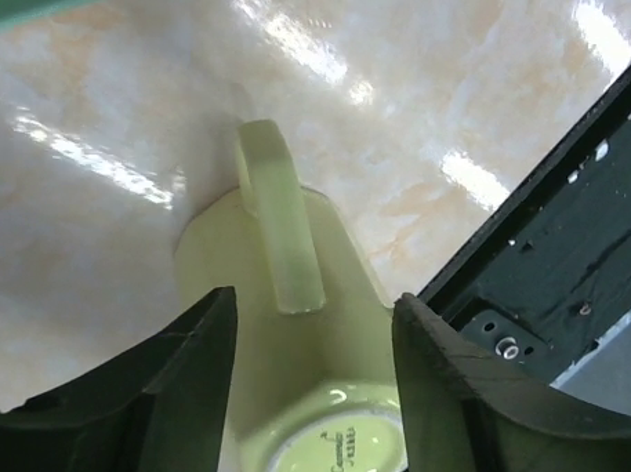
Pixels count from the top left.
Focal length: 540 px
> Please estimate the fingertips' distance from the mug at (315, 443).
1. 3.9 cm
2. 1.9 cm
1. 3.9 cm
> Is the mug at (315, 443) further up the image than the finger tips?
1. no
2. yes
1. no
